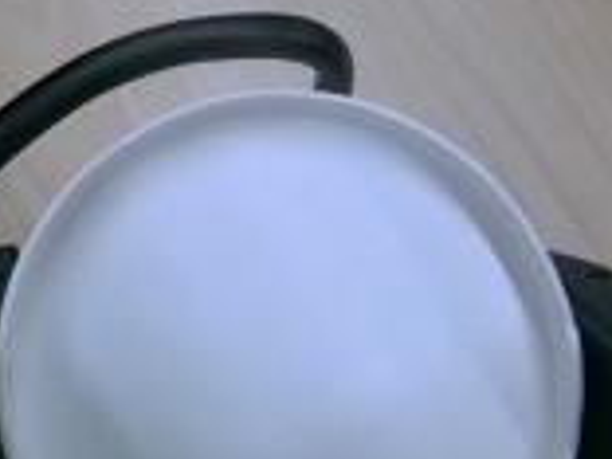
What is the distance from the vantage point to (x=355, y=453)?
0.079m

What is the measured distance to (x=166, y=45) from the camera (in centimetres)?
12.0

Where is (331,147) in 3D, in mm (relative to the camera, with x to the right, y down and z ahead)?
(2, -8, 84)

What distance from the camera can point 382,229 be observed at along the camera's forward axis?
83mm

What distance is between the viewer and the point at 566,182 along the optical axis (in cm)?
26.2

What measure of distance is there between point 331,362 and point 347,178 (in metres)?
0.018

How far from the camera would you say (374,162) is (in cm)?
8.4

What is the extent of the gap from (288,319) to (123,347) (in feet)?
0.051

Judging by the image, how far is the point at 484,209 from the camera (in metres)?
0.084

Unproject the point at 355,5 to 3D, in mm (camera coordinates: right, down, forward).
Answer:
(14, -69, 270)

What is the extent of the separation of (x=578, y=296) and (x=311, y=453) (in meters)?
0.033

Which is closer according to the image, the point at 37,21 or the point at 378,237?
the point at 378,237

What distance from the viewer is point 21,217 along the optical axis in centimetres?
24.1

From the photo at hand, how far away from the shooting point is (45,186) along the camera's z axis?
0.803ft

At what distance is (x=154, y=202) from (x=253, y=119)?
0.041ft

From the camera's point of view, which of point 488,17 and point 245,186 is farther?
point 488,17

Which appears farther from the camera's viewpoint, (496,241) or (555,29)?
(555,29)

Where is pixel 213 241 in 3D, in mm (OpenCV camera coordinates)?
(-9, 1, 81)

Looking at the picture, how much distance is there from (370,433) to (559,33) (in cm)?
22.2

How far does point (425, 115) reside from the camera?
0.263m

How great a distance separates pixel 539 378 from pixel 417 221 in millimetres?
18
